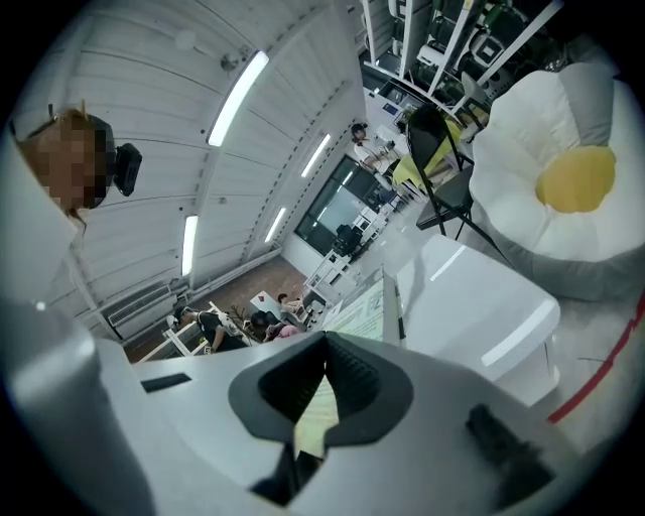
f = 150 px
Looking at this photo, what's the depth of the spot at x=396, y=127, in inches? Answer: 143.5
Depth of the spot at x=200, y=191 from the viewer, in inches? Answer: 74.3
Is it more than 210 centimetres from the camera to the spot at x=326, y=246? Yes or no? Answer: yes
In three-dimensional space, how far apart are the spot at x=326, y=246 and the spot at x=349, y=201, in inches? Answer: 65.3
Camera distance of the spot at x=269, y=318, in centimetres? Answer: 280.5
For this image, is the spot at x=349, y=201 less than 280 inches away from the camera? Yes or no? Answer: yes
